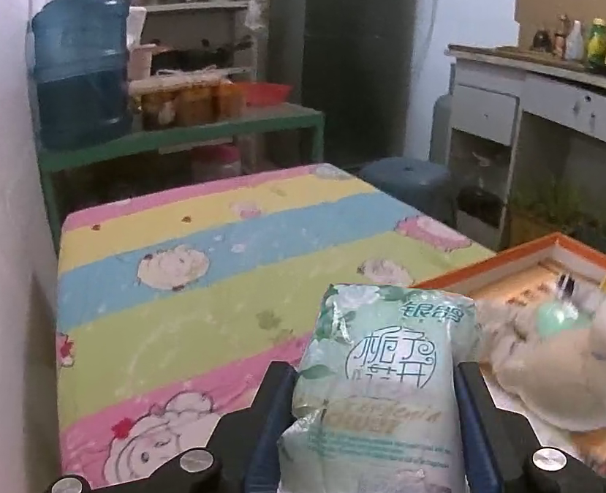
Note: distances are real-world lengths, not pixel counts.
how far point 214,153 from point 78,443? 1.68 metres
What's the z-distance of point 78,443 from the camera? 0.28 metres
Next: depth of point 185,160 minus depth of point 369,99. -0.59 metres
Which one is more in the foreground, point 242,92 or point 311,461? Point 311,461
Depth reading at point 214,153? 1.86 metres
